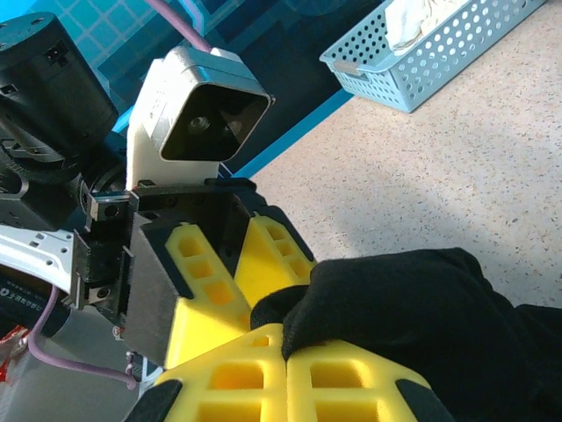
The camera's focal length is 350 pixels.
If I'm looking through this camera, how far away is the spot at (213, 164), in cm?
19.1
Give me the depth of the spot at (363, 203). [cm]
42.9
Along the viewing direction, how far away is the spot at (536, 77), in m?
0.398
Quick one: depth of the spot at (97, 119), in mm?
191
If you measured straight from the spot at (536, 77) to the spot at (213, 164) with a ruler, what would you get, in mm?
415
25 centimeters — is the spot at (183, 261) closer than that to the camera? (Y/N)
Y
